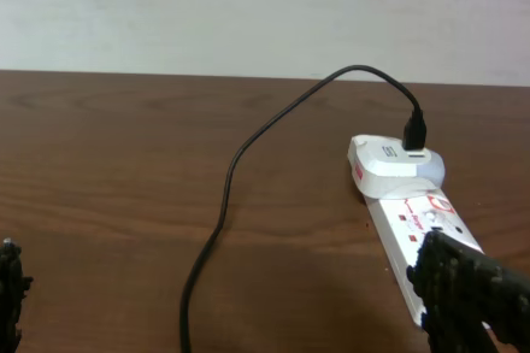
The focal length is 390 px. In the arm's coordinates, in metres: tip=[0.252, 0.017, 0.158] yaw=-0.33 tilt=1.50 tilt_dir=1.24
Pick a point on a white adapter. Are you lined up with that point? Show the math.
White adapter: at (399, 174)
Going straight down, the gripper lands: below the picture
Offset right in the picture ≈ 0.151 m
Offset up in the picture ≈ 0.197 m
Picture right, in the arm's axes = (cos(yaw), sin(yaw)) = (cos(-0.33), sin(-0.33)) = (0.946, -0.324)
Picture up, in the arm's axes = (-sin(yaw), cos(yaw)) = (0.324, 0.946)
Move = offset right × picture right + offset up × picture up = 0.151 × (0.946, -0.324) + 0.197 × (0.324, 0.946) = (0.207, 0.137) m
Goal = tip + move = (0.252, 0.017) + (0.207, 0.137) = (0.459, 0.154) m
Distance to move = √(0.207² + 0.137²) = 0.248 m
Lined up (within 0.02 m)? 0.248 ≥ 0.02, so no
